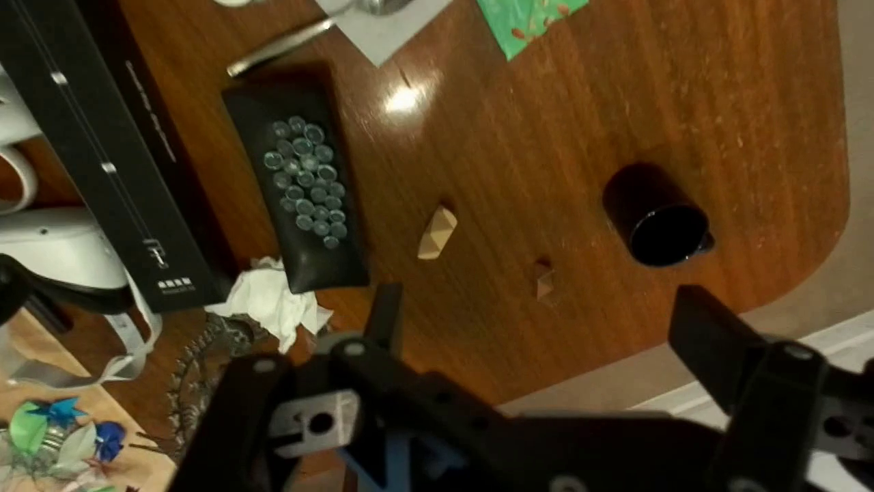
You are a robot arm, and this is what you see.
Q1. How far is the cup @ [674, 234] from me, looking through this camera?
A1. I'd estimate 55.6 centimeters.

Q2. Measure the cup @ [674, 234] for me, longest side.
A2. close to 12.0 centimeters

